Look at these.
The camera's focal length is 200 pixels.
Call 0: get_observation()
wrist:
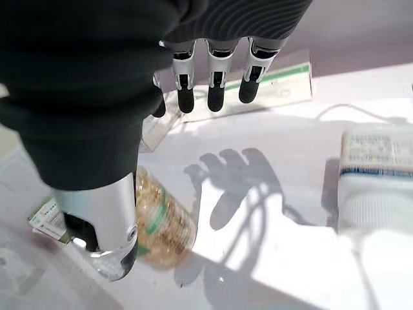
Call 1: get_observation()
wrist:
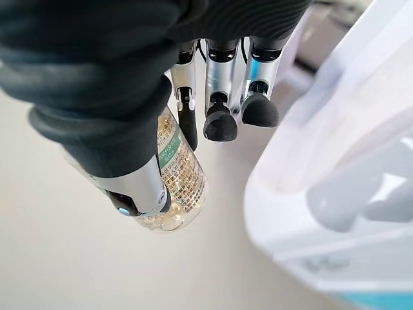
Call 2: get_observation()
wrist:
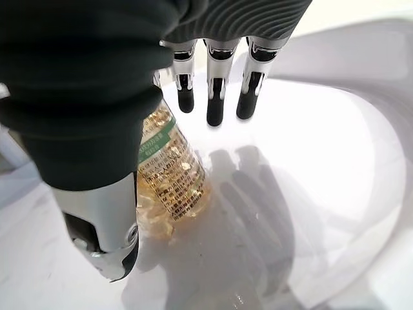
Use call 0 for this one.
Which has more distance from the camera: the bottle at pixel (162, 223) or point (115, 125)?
The bottle at pixel (162, 223), by depth.

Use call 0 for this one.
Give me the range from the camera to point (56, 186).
Roughly 0.060 m.

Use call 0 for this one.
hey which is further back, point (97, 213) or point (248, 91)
The farther one is point (248, 91).

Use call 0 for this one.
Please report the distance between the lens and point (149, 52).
It's roughly 0.052 m from the lens.

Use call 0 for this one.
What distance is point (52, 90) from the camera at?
Maybe 0.045 m.

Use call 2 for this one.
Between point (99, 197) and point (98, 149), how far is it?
I'd say 0.017 m.

